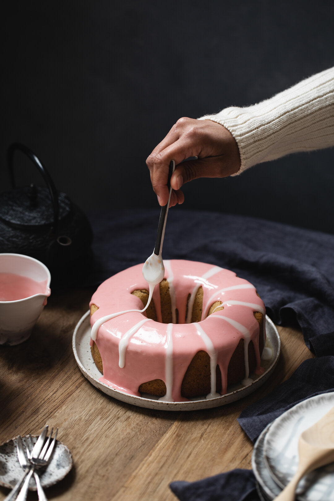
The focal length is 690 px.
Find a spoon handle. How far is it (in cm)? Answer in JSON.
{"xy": [164, 215], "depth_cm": 88.7}
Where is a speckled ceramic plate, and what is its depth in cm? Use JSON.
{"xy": [170, 406], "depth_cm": 85.6}
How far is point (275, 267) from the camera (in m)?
1.163
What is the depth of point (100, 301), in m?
0.948
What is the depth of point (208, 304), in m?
0.977
